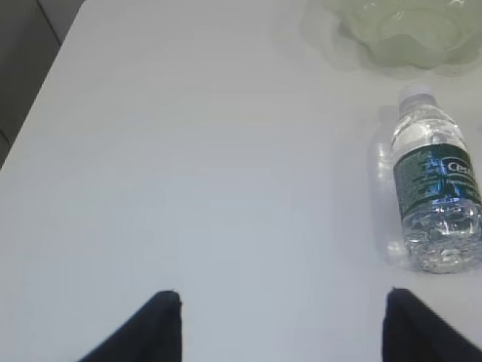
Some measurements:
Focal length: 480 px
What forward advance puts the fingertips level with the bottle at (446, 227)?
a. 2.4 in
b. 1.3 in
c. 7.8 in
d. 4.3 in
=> c.
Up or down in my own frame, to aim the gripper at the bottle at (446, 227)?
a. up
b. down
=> b.
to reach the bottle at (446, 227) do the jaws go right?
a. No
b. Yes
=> b.
